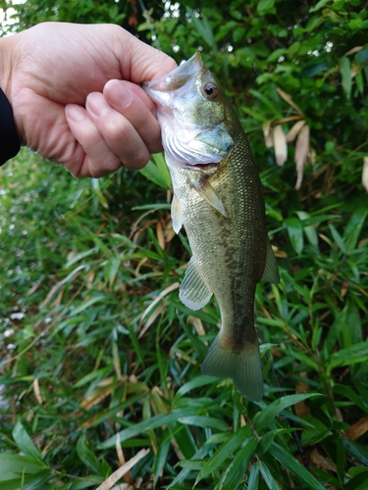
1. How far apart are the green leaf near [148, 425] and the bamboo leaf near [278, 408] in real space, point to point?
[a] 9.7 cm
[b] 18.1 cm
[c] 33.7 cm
[b] 18.1 cm
